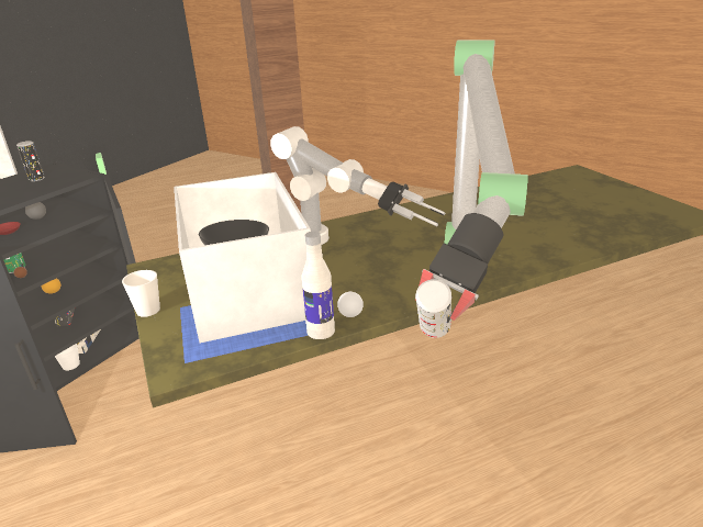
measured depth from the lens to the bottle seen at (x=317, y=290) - 3.5 feet.
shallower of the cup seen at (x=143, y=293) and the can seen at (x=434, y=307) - The can.
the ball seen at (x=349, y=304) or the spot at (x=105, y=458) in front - The ball seen at (x=349, y=304).
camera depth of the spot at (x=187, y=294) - 4.3 feet.
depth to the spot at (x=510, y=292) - 4.2 feet.
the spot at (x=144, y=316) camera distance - 4.0 feet.
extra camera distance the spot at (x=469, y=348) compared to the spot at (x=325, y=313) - 3.3 feet.
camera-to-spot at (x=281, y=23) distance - 7.9 feet.
